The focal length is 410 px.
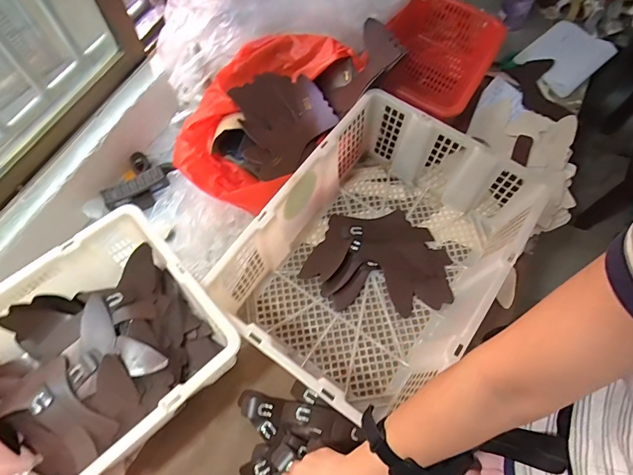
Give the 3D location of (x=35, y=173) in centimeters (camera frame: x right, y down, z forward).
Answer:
(-49.4, -11.4, 71.0)

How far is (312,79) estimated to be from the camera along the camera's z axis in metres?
0.827

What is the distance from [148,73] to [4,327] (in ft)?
1.725

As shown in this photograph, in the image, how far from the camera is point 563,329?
0.298 m

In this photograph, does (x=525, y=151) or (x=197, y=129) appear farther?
(x=525, y=151)

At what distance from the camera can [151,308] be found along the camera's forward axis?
658 millimetres

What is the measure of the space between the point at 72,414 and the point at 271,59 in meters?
0.710

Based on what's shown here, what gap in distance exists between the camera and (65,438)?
583mm

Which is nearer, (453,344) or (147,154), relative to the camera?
(453,344)

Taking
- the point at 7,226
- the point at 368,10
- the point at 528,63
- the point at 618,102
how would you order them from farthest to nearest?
1. the point at 618,102
2. the point at 528,63
3. the point at 368,10
4. the point at 7,226

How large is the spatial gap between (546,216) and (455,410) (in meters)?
0.570

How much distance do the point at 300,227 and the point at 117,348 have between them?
0.366 metres

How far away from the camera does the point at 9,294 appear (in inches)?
22.62

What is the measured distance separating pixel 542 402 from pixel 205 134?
649 millimetres

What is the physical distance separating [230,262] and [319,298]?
7.44 inches

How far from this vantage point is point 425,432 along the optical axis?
38.7 cm

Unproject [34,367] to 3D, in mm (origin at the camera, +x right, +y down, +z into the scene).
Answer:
(-443, 204, 636)

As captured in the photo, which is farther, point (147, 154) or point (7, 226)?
point (147, 154)

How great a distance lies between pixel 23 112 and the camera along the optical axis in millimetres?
755

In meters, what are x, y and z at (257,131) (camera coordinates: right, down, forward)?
(-0.112, -0.200, 0.765)

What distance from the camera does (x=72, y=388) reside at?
59.7 cm

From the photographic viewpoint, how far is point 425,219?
0.804 metres

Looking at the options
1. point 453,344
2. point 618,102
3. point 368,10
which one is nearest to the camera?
point 453,344
